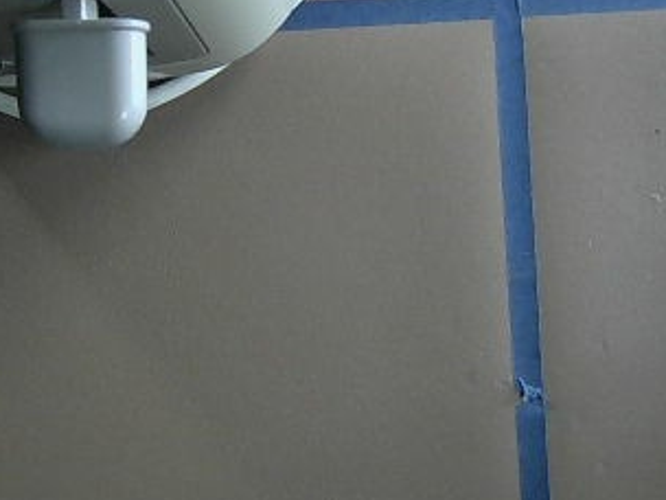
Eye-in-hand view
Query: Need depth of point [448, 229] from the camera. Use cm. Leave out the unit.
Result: 35.1
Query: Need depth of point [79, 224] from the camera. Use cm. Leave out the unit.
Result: 35.1
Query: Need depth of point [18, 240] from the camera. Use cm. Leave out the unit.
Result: 35.2
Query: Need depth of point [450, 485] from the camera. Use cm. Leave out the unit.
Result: 35.1
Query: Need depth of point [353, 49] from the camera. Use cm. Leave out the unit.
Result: 35.0
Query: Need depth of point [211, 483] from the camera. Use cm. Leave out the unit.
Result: 35.2
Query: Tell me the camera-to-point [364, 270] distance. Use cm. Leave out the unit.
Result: 35.1
